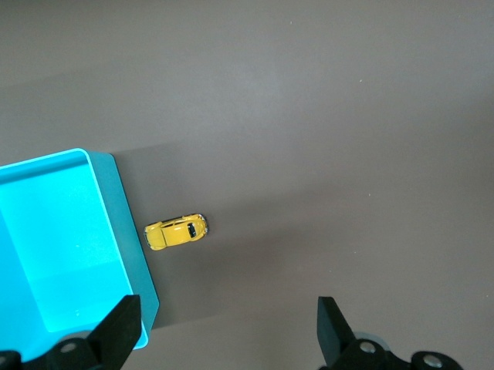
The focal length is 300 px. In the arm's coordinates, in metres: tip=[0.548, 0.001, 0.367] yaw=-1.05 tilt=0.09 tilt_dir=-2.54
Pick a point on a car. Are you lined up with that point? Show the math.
Car: at (162, 234)
Where the gripper would land: (242, 186)
Offset right in the picture ≈ -0.139 m
Offset up in the picture ≈ -0.075 m
Picture right, in the arm's axes = (cos(yaw), sin(yaw)) = (cos(-1.05), sin(-1.05)) = (0.498, -0.867)
Picture up, in the arm's axes = (-sin(yaw), cos(yaw)) = (0.867, 0.498)
Move = offset right × picture right + offset up × picture up = -0.139 × (0.498, -0.867) + (-0.075) × (0.867, 0.498) = (-0.134, 0.083) m
Target = tip + move = (0.548, 0.001) + (-0.134, 0.083) = (0.414, 0.084) m
Length of the move = √((-0.134)² + 0.083²) = 0.158 m
Lined up (within 0.02 m)? 0.158 ≥ 0.02, so no
